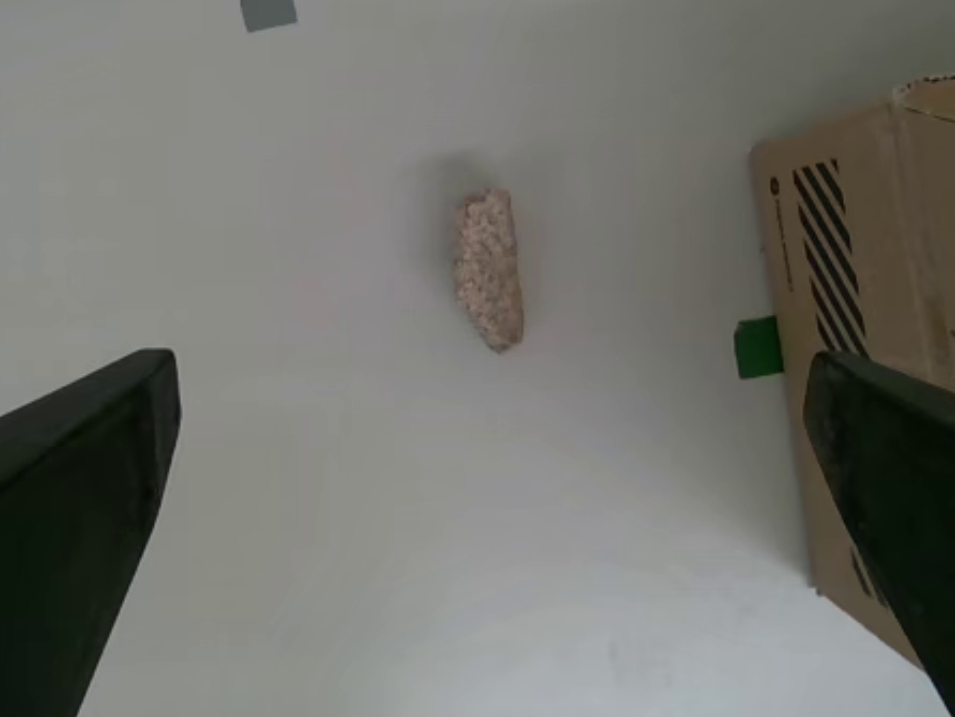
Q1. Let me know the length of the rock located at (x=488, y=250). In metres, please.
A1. about 0.07 m

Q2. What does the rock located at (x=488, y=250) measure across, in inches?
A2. about 1 in

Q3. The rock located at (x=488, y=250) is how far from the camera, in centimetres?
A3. about 34 cm

